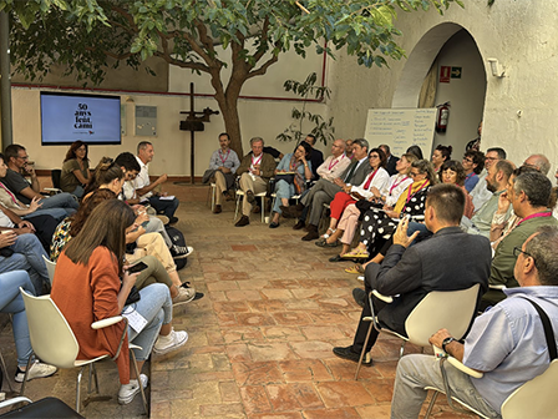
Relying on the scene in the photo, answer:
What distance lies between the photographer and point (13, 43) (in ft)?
25.7

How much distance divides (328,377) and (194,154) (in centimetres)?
837

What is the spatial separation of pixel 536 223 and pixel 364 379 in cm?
141

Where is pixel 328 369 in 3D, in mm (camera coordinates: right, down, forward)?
(305, 999, 3156)

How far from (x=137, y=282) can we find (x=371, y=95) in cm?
680

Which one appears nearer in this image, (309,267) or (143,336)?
(143,336)

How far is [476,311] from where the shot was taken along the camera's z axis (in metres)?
2.84

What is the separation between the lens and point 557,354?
1.85m

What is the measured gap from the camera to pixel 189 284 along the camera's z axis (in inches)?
173

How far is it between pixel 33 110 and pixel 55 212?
5.57m

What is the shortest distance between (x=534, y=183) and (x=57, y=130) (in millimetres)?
8483

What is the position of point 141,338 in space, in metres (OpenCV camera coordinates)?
(-0.79, 0.74, 2.85)

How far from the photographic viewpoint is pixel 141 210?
4452mm

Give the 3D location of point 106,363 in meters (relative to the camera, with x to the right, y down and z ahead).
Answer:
(-1.11, 0.99, 3.17)

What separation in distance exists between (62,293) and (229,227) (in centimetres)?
474

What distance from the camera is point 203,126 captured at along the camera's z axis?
1042 cm

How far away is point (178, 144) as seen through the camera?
35.0 ft

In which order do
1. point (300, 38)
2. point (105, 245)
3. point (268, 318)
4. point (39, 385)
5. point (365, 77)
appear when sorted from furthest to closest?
point (365, 77)
point (300, 38)
point (268, 318)
point (39, 385)
point (105, 245)

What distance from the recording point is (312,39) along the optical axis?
521cm

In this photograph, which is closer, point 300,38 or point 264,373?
point 264,373

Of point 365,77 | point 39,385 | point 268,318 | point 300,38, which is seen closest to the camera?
point 39,385

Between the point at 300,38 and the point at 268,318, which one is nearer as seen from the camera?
the point at 268,318

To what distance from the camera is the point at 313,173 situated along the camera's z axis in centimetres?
778
